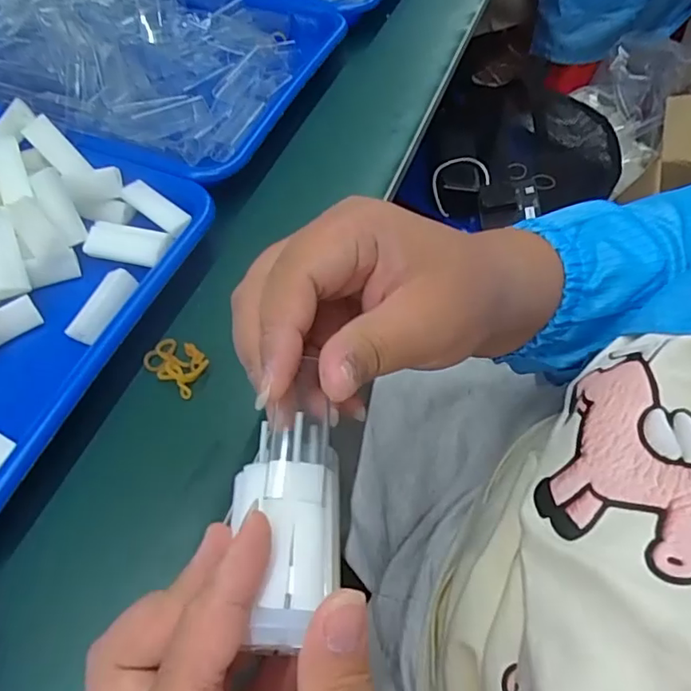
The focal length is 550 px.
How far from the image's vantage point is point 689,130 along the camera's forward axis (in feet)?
3.06

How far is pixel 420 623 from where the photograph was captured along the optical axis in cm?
33.8

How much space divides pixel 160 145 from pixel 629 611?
34.0 centimetres

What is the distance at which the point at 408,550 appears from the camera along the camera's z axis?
0.40m

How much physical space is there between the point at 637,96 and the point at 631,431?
1.28m

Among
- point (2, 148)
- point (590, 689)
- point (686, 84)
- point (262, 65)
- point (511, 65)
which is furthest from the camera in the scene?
point (511, 65)

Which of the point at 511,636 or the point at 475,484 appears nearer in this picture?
the point at 511,636

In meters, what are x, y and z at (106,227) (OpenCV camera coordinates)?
(-0.143, -0.071, 0.317)

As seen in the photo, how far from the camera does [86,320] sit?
0.29m

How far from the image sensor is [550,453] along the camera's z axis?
224 millimetres

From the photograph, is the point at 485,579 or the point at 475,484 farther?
the point at 475,484

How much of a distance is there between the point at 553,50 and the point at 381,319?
1409 millimetres

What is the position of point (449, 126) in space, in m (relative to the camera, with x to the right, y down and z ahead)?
(0.153, -0.325, 0.810)

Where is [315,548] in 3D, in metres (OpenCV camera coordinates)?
(-0.010, 0.064, 0.182)

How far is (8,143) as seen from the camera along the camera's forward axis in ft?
1.03

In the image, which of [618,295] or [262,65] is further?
[262,65]

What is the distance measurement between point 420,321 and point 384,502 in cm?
23.8

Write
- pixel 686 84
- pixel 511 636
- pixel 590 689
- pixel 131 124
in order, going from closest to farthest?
pixel 590 689 → pixel 511 636 → pixel 131 124 → pixel 686 84

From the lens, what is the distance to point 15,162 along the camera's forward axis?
0.32m

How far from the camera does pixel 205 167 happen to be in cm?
34.8

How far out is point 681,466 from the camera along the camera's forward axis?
0.19m

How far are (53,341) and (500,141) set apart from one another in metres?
0.74

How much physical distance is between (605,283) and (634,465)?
0.410 feet
